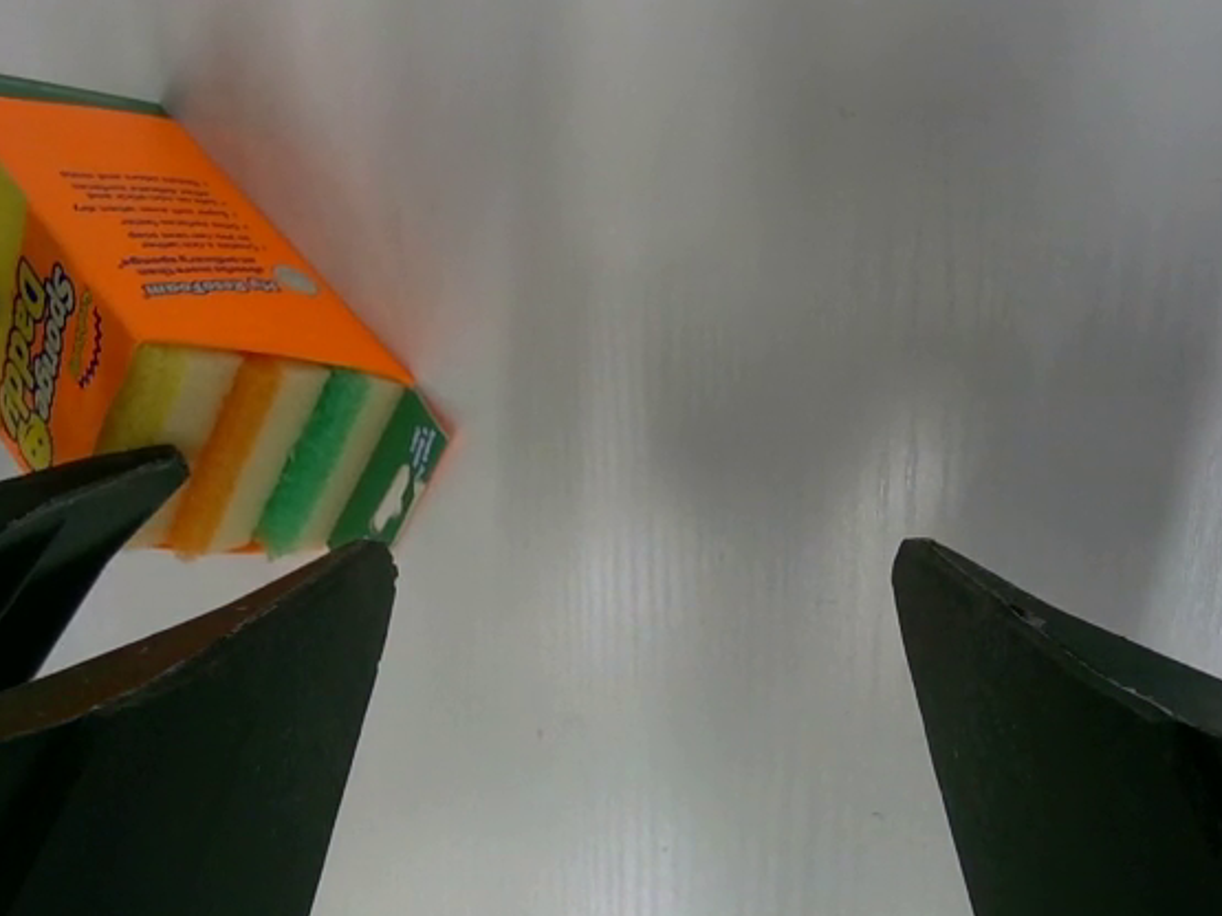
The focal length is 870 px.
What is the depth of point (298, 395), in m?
0.225
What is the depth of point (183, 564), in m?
0.314
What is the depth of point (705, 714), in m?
0.214
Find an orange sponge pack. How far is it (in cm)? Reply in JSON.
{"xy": [159, 315], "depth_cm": 20.2}
